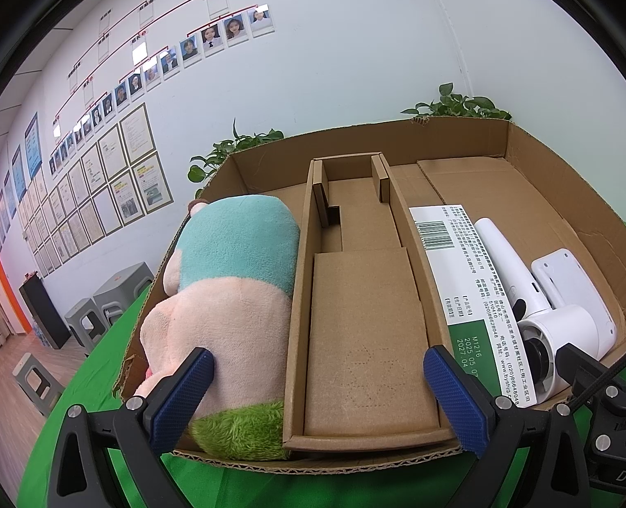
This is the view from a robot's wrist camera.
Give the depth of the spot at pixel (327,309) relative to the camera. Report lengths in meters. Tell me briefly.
The camera is 0.141 metres from the spot at pixel (327,309).
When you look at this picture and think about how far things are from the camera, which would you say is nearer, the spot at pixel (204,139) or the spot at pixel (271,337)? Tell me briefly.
The spot at pixel (271,337) is nearer.
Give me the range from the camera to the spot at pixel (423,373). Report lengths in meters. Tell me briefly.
Roughly 0.102 metres from the viewpoint.
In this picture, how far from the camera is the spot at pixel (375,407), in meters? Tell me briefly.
Depth: 0.096 metres.
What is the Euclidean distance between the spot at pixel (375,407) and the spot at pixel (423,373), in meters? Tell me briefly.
About 0.029 metres apart.
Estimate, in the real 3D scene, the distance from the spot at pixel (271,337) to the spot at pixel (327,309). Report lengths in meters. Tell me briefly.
I'd say 0.041 metres.
